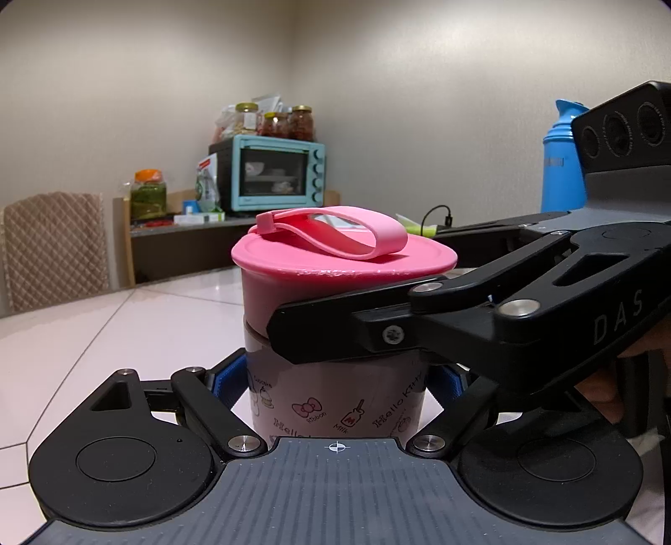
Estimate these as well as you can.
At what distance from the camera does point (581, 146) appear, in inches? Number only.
4.5

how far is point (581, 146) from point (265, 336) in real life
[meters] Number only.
0.173

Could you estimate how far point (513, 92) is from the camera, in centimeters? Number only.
73.8

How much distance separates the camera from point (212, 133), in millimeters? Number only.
1173

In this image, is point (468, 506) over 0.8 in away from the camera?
Yes

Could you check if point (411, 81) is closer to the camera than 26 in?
No

